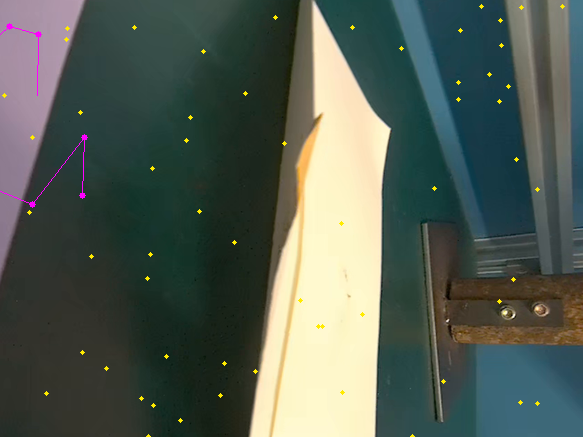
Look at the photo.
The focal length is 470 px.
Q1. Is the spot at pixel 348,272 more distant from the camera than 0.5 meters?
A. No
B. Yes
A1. A

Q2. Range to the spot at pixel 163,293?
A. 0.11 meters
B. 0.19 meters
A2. A

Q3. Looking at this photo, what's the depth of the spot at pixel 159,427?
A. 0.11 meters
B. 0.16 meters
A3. A

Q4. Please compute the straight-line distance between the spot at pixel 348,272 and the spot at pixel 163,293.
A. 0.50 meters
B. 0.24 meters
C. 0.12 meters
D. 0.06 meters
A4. C

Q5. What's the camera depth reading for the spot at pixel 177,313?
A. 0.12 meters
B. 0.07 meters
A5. A

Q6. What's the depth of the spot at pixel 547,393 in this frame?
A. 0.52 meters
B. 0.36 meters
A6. A

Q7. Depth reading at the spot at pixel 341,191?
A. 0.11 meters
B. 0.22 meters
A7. B

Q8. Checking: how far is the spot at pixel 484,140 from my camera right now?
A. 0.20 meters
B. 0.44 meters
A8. B

